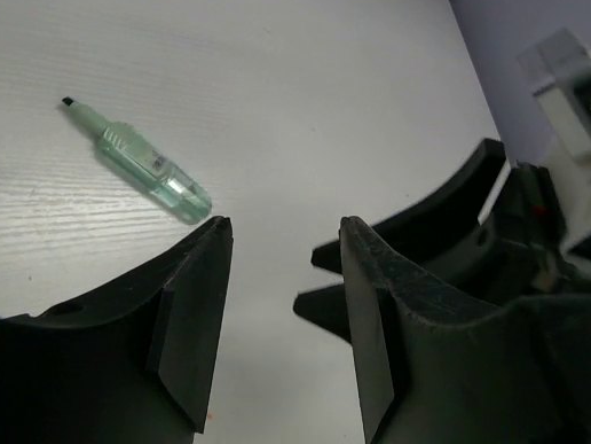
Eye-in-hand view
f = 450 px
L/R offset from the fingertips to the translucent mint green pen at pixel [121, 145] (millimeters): left by 113
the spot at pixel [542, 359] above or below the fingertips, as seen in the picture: below
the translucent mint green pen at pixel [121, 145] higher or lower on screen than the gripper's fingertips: higher
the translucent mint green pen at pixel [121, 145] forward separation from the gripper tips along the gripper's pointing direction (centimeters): 12
